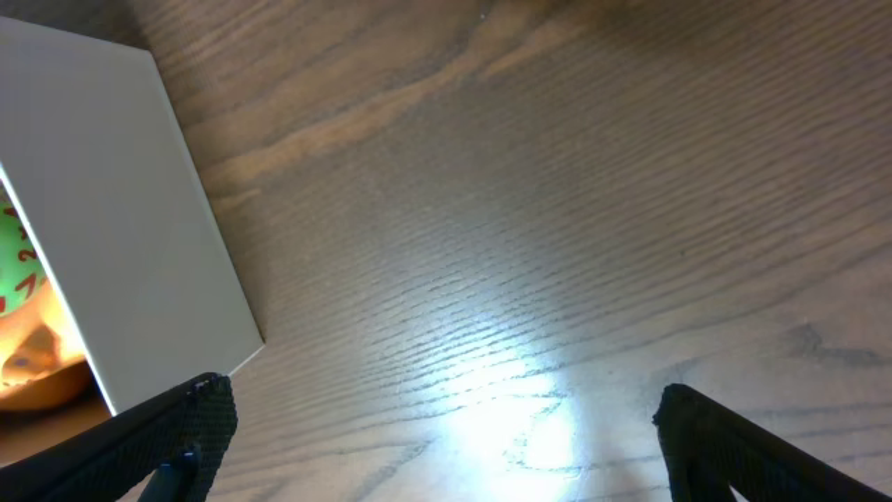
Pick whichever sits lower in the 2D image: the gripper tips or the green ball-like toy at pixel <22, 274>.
the gripper tips

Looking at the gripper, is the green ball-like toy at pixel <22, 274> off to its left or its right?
left

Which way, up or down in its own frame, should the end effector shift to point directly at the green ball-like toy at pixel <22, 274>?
down

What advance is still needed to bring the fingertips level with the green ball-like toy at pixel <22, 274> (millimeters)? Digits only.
118

